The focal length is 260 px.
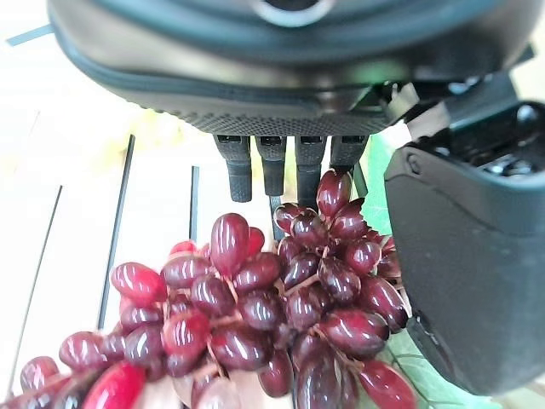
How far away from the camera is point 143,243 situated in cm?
20.9

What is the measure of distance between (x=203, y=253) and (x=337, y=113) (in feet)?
0.339

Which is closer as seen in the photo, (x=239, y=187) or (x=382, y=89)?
(x=382, y=89)

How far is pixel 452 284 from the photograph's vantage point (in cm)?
6.2

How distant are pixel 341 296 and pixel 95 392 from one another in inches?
4.31

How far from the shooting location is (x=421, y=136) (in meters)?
0.061

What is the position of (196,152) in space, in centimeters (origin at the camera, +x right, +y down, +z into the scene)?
(-8.2, -5.5, 23.1)

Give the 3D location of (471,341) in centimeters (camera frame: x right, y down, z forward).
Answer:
(4.6, 3.2, 6.5)

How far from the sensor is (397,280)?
125mm

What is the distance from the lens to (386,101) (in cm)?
6.1

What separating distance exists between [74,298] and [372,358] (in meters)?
0.221

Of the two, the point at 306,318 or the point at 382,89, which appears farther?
the point at 306,318

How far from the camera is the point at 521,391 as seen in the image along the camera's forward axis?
0.372ft

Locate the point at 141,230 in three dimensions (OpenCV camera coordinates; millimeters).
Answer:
(-121, 14, 214)

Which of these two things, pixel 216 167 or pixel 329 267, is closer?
pixel 329 267

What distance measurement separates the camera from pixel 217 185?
0.710 ft

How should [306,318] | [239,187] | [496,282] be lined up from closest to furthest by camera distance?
[496,282] < [306,318] < [239,187]

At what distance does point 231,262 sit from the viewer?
114mm

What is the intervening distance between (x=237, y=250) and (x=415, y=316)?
0.239ft

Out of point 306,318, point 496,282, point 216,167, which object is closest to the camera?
point 496,282

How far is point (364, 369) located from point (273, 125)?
102 mm

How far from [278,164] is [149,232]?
0.139 meters

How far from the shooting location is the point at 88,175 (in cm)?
24.1
